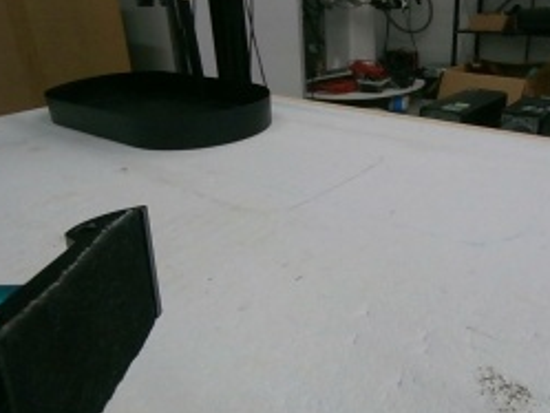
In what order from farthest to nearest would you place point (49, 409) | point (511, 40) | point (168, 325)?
1. point (511, 40)
2. point (168, 325)
3. point (49, 409)

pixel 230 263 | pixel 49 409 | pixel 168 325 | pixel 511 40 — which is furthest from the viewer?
pixel 511 40

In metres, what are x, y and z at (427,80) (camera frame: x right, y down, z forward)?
(0.982, -0.811, 2.991)

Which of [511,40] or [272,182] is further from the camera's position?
[511,40]

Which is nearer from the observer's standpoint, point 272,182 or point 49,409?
point 49,409

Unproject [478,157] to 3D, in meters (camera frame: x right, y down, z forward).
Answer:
(0.161, -0.038, 0.363)

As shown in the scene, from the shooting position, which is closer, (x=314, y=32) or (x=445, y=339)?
(x=445, y=339)

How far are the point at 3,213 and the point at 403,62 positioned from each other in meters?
3.17

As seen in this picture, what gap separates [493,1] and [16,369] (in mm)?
3400

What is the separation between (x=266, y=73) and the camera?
104.57 inches

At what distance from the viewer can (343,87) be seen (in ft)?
9.68

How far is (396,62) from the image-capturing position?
3.19m

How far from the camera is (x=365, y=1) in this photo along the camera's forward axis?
2849 millimetres

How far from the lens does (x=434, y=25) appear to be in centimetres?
311.3

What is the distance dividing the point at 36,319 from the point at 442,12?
135.96 inches

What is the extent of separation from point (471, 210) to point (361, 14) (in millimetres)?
2997

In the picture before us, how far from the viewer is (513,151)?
1.210ft

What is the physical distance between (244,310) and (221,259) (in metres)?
0.05

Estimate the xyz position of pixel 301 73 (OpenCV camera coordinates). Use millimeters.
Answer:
(161, -770, 2790)

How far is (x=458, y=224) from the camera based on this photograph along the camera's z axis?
0.27 metres

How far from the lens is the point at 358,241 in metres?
0.27

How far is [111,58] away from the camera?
6.937 ft

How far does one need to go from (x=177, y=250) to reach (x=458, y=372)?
0.16 meters
